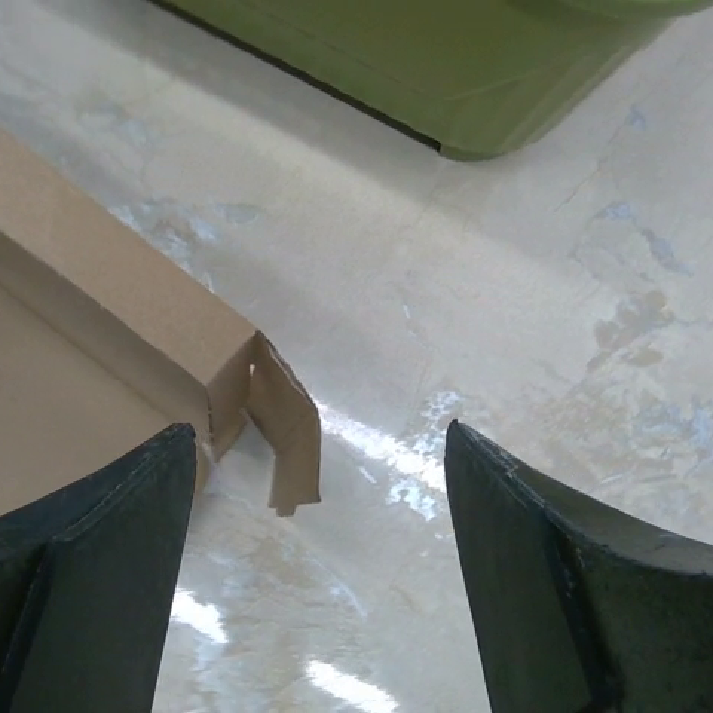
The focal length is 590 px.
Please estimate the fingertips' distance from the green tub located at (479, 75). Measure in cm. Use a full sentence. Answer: The gap from the gripper tips to the green tub located at (479, 75) is around 21.3cm.
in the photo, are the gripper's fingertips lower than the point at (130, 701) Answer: No.
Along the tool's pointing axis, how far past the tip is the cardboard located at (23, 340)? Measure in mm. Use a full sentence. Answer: The cardboard located at (23, 340) lies ahead of the gripper tips, along the gripper axis, by 132mm.
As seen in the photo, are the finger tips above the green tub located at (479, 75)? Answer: No.
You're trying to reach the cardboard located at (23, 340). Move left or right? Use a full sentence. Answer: To reach the cardboard located at (23, 340), the hand has to go left.
